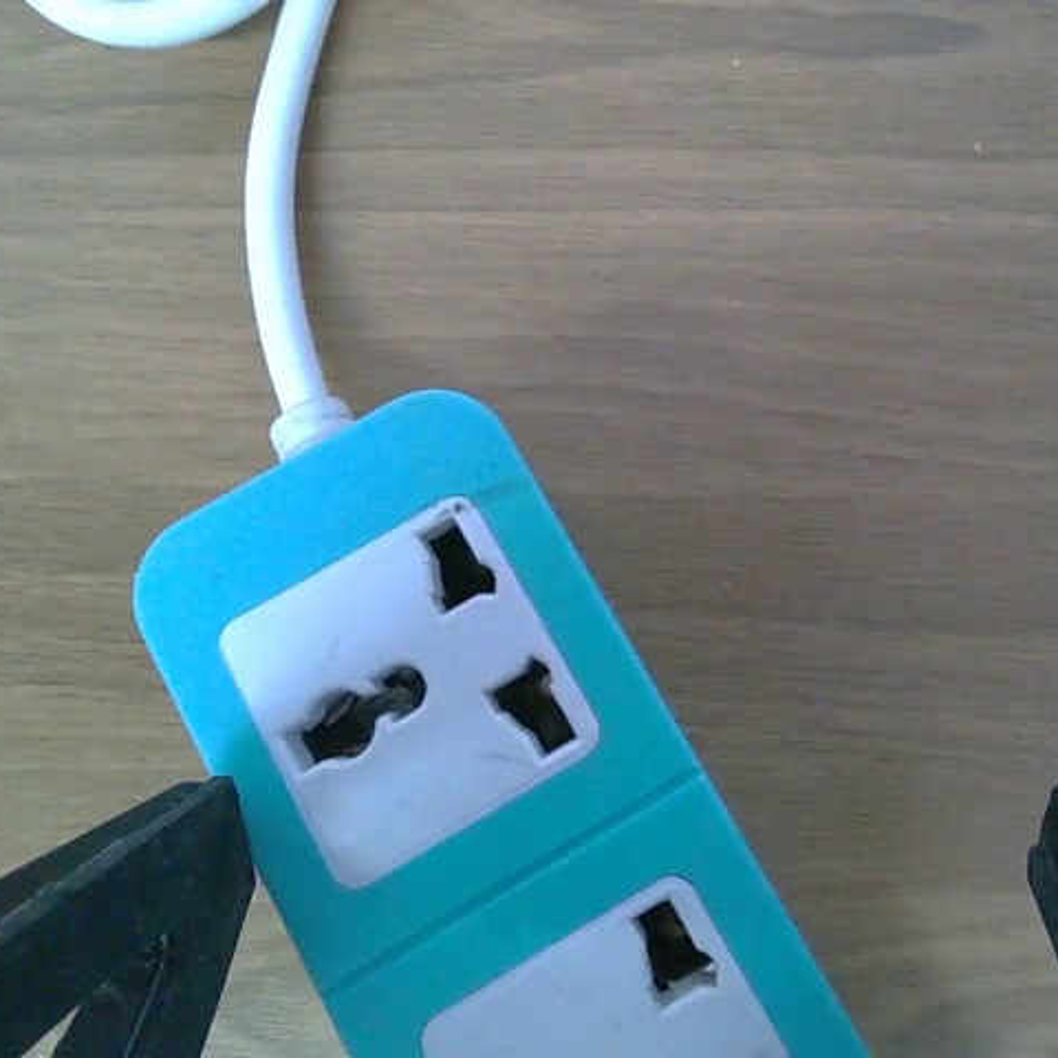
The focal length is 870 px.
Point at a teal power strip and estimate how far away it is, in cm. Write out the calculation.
Location: (470, 920)
Edges: (288, 925), (665, 706)
Size in pixels = √((665 - 288)² + (925 - 706)²) = 436 px
Actual size ≈ 4.7 cm
Distance from the camera = focal length × actual size / size in pixels = 870 × 4.7 / 436 = 9.4 cm
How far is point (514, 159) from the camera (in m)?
0.14
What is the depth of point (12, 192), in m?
0.14
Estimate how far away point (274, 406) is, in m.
0.14
